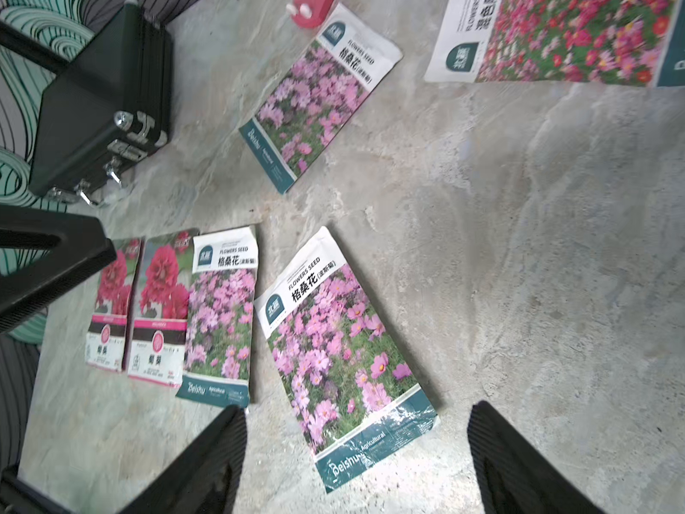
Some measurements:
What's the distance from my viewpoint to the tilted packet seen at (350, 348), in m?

0.24m.

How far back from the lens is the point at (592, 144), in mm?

Maybe 187mm.

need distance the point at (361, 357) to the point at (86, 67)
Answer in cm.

About 59cm, straight-line.

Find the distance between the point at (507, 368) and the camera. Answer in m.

About 0.19m from the camera.

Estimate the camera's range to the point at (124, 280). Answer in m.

Around 0.42m.

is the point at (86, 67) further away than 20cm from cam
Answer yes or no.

yes

